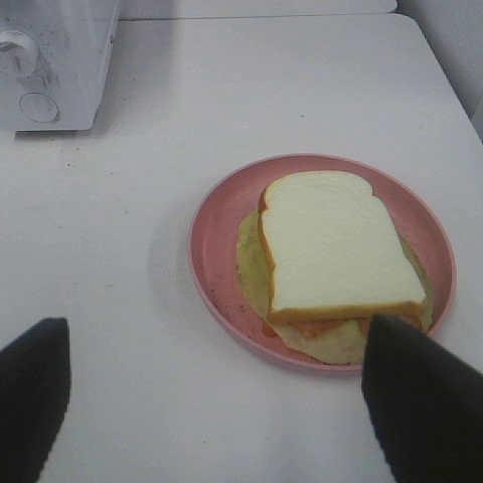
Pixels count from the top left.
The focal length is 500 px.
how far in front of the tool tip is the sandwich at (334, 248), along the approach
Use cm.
approximately 24.1 centimetres
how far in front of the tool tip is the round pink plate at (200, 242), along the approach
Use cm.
approximately 29.4 centimetres
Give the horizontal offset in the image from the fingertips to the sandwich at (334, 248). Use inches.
right by 3.7 inches
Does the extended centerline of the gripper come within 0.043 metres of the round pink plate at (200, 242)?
no
